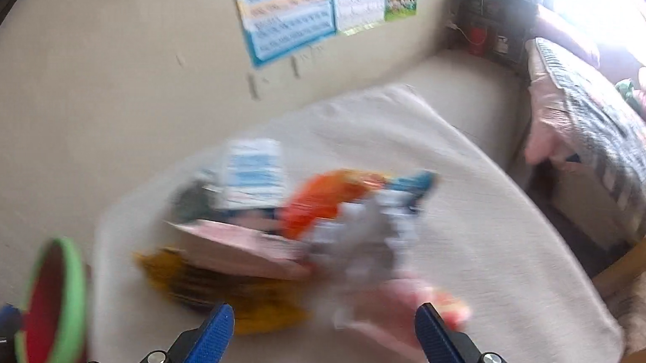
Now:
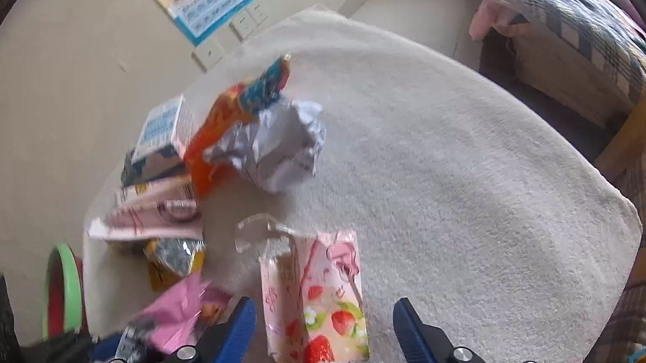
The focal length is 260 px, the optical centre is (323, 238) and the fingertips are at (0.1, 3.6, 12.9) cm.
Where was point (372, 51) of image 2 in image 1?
[465, 164]
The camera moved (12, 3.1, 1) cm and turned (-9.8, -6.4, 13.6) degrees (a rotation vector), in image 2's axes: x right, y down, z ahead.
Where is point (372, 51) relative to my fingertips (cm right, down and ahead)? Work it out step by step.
Match in image 1: (465, 164)
Lens distortion: too large to triangulate
Depth: about 22.0 cm
Right of the camera: about 5.2 cm
Down from the camera: about -20.0 cm
Offset = (right, down, depth) - fingertips = (5.2, -20.0, 22.0) - (0.1, 3.6, 12.9) = (5.1, -23.6, 9.1) cm
Is that point where the fingertips would close? no
